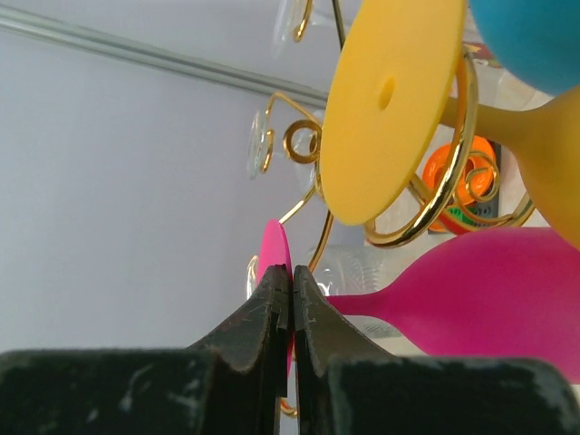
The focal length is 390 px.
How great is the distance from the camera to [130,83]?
0.765 meters

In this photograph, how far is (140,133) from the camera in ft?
2.489

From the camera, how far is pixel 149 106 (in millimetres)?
771

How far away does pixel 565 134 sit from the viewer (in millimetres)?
113

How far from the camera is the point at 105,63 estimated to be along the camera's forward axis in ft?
2.479

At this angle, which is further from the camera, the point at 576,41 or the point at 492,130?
the point at 576,41

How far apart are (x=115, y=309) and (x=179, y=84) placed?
1.478ft

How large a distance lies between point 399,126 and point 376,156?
0.42 inches

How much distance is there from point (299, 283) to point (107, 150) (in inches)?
28.19

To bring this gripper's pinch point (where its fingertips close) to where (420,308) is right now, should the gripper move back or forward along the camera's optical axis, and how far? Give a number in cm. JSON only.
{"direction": "forward", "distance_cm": 2.1}

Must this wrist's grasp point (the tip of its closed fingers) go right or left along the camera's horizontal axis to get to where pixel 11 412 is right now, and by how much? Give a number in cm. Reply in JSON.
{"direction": "left", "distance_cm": 2.2}

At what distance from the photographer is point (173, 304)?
735mm

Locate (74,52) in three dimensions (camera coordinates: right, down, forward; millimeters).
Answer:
(-403, -310, 741)

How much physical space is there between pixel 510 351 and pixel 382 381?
0.162 meters

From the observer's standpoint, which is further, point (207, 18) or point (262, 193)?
point (262, 193)

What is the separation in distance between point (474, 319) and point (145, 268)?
66.3cm

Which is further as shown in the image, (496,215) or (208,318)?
(208,318)

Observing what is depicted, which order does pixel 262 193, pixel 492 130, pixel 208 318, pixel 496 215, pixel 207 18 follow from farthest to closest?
pixel 262 193 → pixel 208 318 → pixel 207 18 → pixel 496 215 → pixel 492 130

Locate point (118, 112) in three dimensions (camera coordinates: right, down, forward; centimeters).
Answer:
(-32.5, -19.8, 75.1)

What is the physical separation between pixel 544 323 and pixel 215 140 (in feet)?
2.372

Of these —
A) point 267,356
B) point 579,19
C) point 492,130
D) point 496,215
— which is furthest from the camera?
point 496,215

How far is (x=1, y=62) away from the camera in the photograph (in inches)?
27.54

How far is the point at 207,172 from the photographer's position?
2.592 feet

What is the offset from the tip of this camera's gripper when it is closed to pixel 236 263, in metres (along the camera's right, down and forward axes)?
(-0.105, 0.070, 0.634)

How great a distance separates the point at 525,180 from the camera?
0.128 metres

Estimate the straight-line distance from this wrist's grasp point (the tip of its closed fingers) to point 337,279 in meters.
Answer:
0.122

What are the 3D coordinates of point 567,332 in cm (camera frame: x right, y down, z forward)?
(11.8, 4.9, 16.1)
